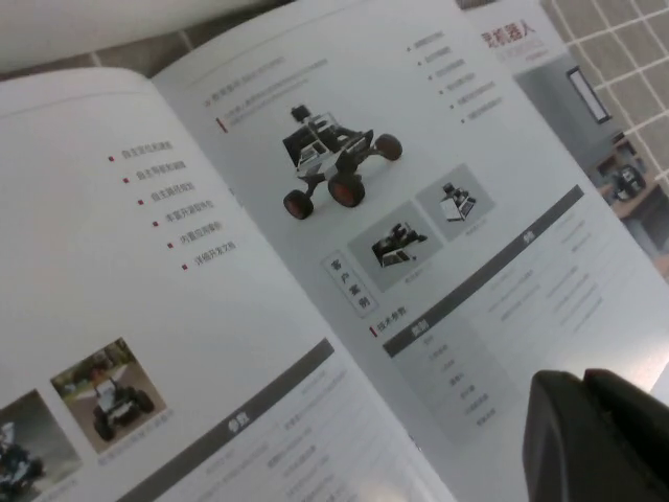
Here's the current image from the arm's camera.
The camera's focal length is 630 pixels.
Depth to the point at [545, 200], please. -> Roughly 0.405 m.
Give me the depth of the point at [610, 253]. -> Roughly 0.411 m.
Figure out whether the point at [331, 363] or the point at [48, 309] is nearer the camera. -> The point at [48, 309].
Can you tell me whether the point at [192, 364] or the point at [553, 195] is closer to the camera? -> The point at [192, 364].
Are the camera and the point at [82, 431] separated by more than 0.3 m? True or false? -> False.
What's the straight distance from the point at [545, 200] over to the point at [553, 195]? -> Roughly 0.010 m.
